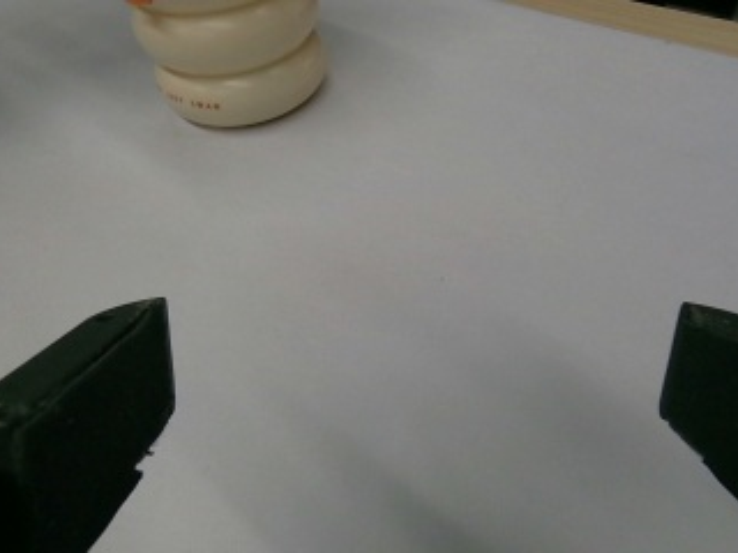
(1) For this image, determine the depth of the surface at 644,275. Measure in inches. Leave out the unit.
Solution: 7.8
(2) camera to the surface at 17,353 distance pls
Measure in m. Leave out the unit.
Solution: 0.208
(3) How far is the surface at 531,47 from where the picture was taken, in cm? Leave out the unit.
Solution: 32.2
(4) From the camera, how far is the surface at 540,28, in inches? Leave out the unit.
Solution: 13.2
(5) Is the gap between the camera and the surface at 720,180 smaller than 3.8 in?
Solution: no
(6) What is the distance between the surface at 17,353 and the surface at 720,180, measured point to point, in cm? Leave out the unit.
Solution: 31.8
